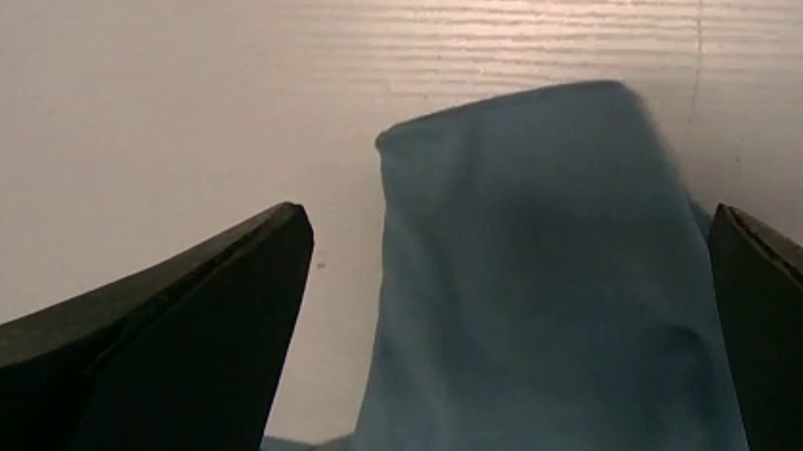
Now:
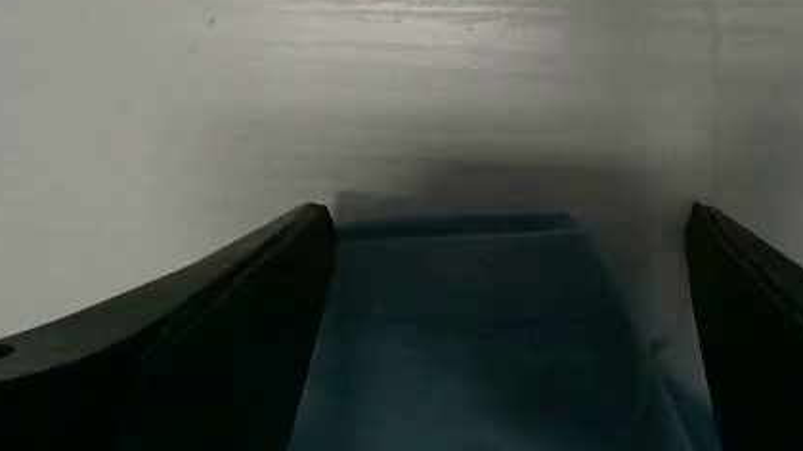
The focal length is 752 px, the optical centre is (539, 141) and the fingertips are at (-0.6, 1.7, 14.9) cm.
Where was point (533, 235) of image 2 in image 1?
[584, 98]
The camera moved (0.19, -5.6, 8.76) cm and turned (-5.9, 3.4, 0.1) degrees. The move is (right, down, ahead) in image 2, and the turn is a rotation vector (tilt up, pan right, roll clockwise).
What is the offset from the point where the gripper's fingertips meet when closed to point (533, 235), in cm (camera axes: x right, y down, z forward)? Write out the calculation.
Match in image 1: (584, 98)
Lens distortion: small
Corrected for the turn = (584, 98) rotated by (5.9, -3.4, -0.1) degrees = (539, 20)
Parallax in y = 20 - 235 = -215 px
Pixels from centre = 20 - 141 = -121 px
Depth = (focal length · move down - pixels from centre · move ahead) / parallax = (752 · (-5.6) - (-121) · 8.76) / (-215) = (-4211.2 - (-1059.96)) / (-215) = -3151.24 / (-215) = 14.7 cm
Right of the camera = (x - centre x) · depth / focal length = (533 - 539) · 14.7 / 752 = -0.1 cm
Down from the camera = (y - centre y) · depth / focal length = (235 - 141) · 14.7 / 752 = 1.8 cm
Offset = (right, down, depth) - fingertips = (-0.1, 1.8, 14.7) - (-0.6, 1.7, 14.9) = (0.5, 0.1, -0.2) cm
Is that point where the fingertips would close? yes
